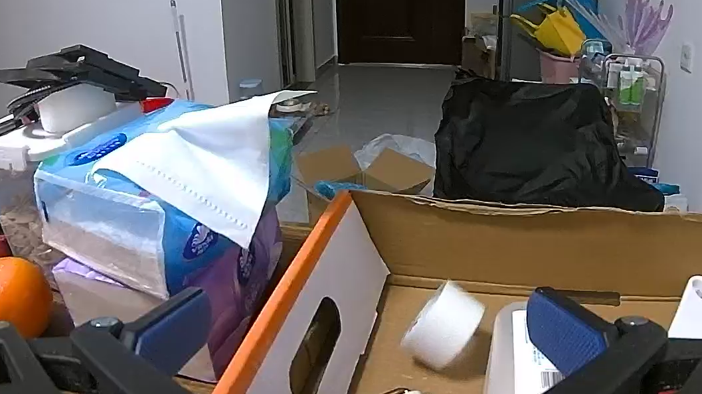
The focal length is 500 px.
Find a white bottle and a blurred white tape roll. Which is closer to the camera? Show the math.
White bottle: pixel (512, 363), depth ≈ 18.3 cm
Blurred white tape roll: pixel (442, 324), depth ≈ 25.6 cm
Compare the depths: 18.3 < 25.6
Answer: white bottle
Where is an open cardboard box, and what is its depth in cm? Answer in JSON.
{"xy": [505, 238], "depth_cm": 31.4}
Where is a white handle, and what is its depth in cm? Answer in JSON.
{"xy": [695, 304], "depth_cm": 26.2}
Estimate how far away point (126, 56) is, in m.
2.58
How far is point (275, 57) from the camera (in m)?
3.29
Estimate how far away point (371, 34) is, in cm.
457.2
